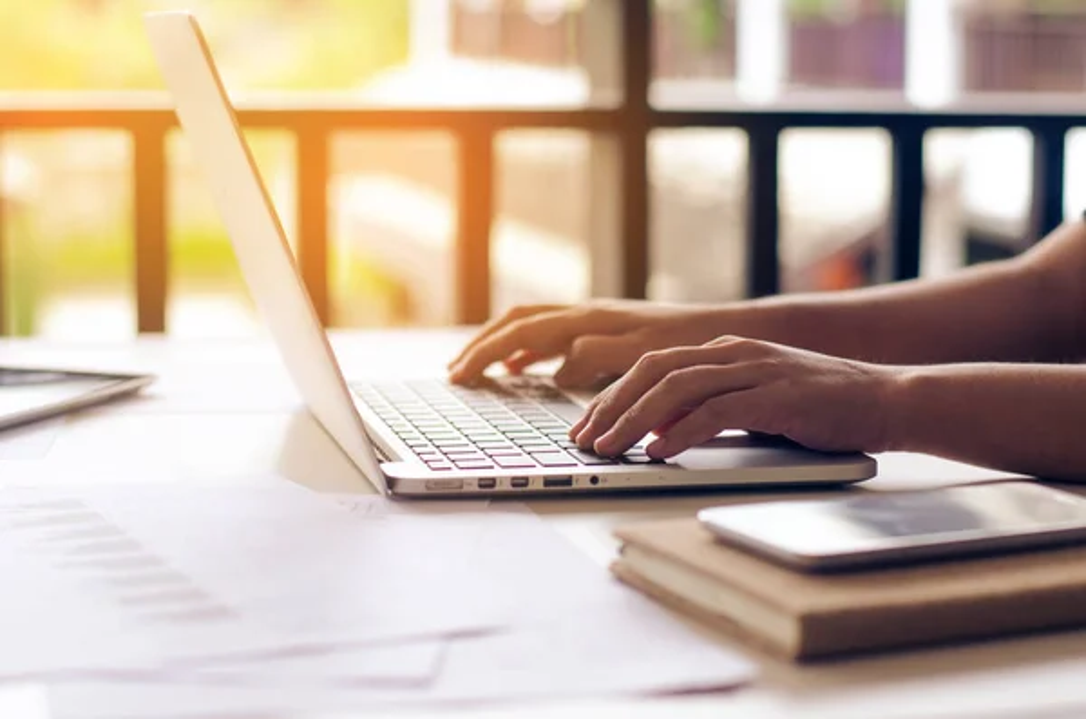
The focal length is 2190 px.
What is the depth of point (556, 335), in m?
1.160
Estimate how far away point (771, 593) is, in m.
0.710
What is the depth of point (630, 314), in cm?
116.1
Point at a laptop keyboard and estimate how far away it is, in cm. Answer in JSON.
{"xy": [485, 424], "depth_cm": 99.5}
